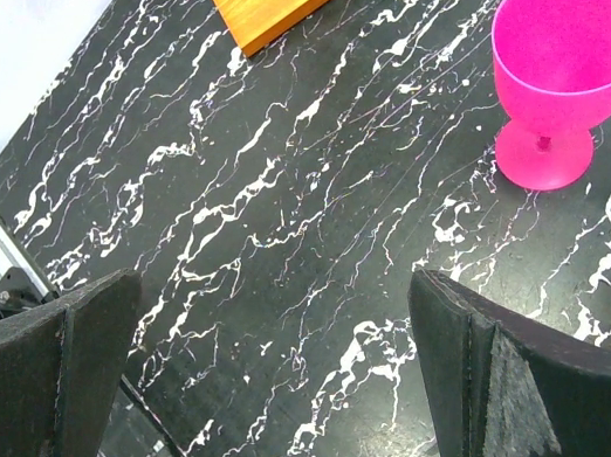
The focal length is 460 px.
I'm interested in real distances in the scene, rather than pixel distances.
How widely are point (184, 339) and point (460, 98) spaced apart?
0.360 m

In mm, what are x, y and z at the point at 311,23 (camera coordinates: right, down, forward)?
(7, -229, 511)

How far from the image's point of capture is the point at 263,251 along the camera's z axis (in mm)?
464

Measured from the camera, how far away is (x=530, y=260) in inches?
14.78

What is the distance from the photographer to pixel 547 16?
0.921 feet

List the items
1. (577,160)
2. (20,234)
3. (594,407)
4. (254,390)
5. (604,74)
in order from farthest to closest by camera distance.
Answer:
1. (20,234)
2. (254,390)
3. (577,160)
4. (604,74)
5. (594,407)

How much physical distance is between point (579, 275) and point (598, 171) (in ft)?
0.287

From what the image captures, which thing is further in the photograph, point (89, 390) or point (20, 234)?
point (20, 234)

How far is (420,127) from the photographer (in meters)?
0.436

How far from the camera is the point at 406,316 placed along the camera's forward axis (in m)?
0.399

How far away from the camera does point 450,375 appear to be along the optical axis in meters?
0.114

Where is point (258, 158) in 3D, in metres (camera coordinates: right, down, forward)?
(-0.051, -0.075, 0.493)

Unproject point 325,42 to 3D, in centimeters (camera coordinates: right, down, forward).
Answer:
(2.2, -20.3, 49.9)

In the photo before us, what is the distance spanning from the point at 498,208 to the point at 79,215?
1.577 feet

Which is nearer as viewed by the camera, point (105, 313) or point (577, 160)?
point (105, 313)

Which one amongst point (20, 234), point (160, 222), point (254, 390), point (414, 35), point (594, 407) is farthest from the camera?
point (20, 234)

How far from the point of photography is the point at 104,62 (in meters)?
0.622

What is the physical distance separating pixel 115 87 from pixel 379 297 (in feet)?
1.465

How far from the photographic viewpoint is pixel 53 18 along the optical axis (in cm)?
62.6

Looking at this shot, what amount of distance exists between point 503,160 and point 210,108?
32.4 centimetres

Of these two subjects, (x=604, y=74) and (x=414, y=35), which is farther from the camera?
(x=414, y=35)

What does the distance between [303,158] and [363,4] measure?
0.183 meters

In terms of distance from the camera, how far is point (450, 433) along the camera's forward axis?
11.4 centimetres
